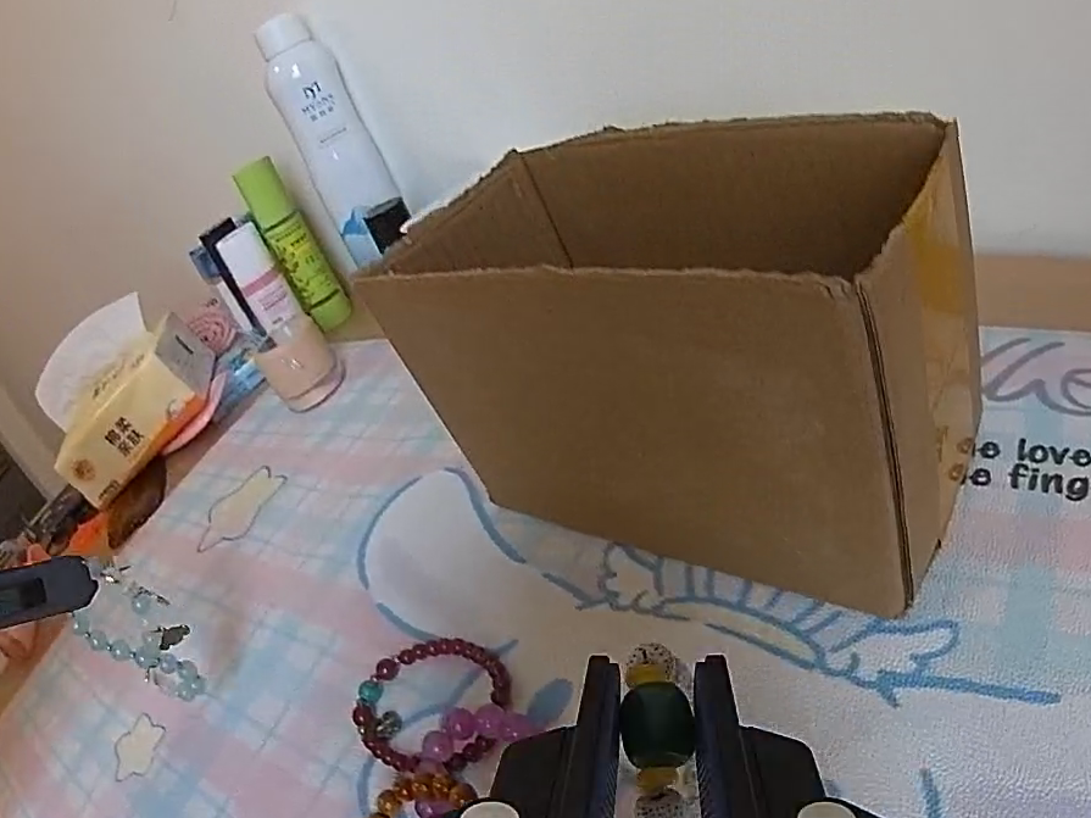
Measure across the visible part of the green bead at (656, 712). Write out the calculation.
Real size ≈ 1.4 cm
Endpoints: (655, 680), (659, 767)
Size in pixels = sqrt((659 - 655)^2 + (767 - 680)^2) = 87 px
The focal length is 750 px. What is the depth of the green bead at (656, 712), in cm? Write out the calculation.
Distance = focal length * real size / size in pixels = 750 * 1.4 / 87 = 12.1 cm
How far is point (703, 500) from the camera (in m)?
0.216
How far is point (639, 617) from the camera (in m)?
0.242
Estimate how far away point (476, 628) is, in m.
0.265
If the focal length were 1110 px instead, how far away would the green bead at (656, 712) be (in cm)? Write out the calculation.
Distance = focal length * real size / size in pixels = 1110 * 1.4 / 87 = 17.9 cm
